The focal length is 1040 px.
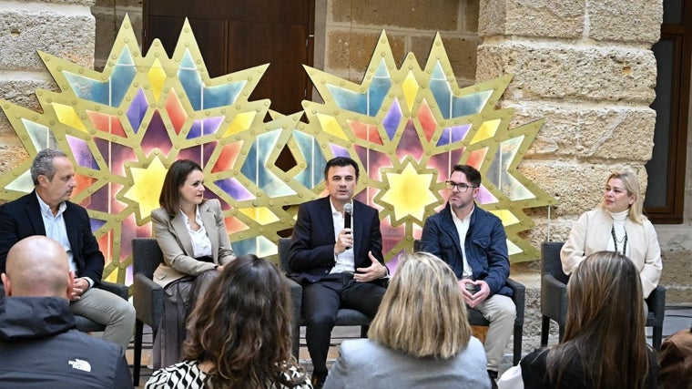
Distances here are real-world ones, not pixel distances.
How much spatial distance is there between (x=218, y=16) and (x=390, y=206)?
2265mm

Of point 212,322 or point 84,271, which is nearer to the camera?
point 212,322

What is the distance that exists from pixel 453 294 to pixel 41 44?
11.3 feet

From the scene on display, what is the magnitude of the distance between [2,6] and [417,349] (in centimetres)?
367

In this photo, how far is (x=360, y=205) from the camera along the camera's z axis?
19.6 feet

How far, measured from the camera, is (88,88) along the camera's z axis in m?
5.91

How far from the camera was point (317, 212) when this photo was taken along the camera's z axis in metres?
5.87

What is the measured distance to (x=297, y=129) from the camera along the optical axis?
6328mm

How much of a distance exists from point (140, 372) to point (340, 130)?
189 cm

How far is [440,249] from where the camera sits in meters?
5.98

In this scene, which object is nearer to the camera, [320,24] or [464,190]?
[464,190]

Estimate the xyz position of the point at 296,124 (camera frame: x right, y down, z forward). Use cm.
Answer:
(-30, -43, 631)

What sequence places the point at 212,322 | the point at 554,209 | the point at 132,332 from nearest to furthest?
the point at 212,322 → the point at 132,332 → the point at 554,209

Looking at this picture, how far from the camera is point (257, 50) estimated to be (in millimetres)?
7906

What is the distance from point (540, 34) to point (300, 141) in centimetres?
174

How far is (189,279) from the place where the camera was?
560 cm

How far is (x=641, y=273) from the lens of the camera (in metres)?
5.99

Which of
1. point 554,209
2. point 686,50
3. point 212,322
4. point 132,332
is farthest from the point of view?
point 686,50

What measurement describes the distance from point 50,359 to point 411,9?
18.7 feet

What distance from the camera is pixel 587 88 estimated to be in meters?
6.78

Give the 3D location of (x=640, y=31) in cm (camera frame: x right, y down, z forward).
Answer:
(194, -108, 687)

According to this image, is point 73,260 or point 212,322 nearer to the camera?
point 212,322

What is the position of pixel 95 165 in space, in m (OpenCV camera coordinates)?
(-1.44, -0.17, 5.97)
